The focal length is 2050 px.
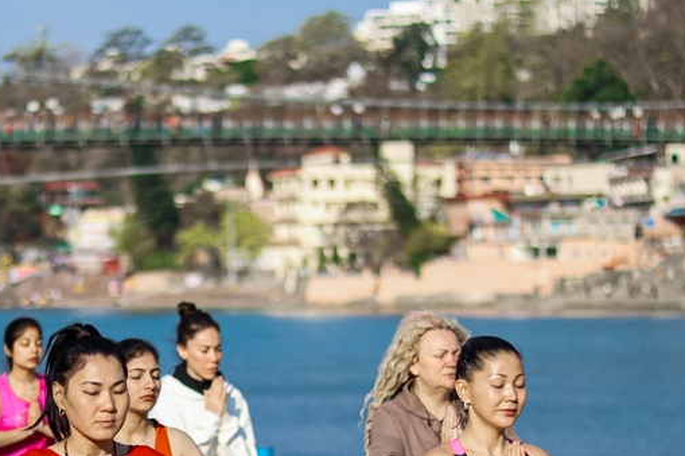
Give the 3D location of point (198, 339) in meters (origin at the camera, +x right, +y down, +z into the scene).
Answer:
(-0.50, 0.39, 7.14)

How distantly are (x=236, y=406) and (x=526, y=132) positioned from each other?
41580mm

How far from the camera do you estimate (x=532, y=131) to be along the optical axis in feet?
160

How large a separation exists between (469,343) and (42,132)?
4234cm

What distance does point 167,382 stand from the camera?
288 inches

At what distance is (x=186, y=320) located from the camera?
7.28 meters

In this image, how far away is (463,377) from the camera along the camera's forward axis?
4449 mm

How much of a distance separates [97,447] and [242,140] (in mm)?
43146

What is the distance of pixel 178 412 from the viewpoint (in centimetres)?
726

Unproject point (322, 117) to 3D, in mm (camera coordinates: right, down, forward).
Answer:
(-609, -3329, 61963)

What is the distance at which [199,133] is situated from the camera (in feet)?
155

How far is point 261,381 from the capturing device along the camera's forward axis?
50.6 m

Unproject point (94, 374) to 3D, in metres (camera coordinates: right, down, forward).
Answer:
(-0.47, 0.28, 3.92)

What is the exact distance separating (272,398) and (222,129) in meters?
7.35

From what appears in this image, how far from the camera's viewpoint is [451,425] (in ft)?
16.0

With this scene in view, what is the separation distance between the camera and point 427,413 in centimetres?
641

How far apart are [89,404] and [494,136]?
148 ft

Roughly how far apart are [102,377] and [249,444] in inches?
138
